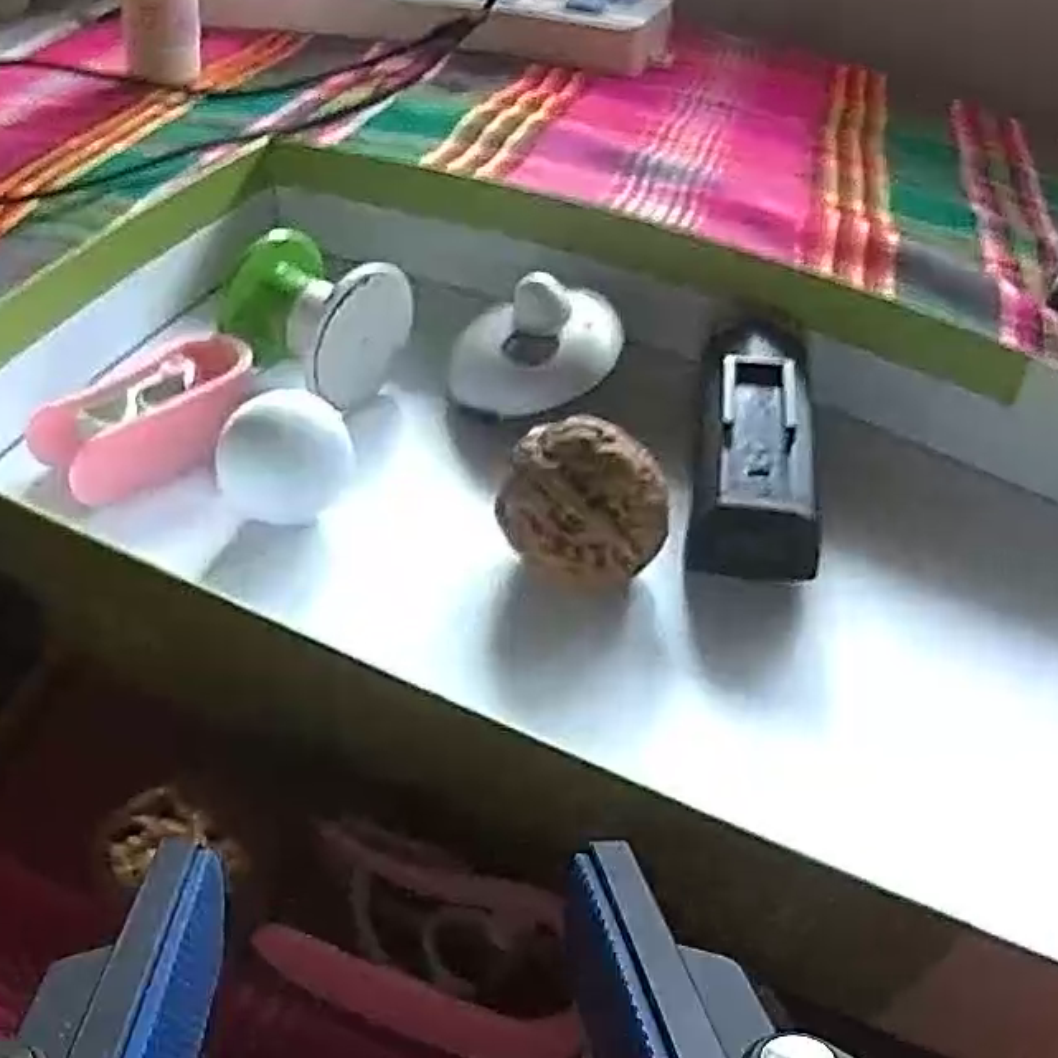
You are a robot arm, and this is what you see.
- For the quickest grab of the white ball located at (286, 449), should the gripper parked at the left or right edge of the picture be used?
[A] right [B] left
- B
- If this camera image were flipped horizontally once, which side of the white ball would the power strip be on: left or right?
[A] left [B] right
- A
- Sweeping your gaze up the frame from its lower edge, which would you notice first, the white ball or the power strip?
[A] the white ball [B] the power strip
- A
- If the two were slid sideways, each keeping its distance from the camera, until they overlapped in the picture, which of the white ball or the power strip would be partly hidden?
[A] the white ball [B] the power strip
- B
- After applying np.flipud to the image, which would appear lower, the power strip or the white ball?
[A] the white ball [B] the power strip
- B
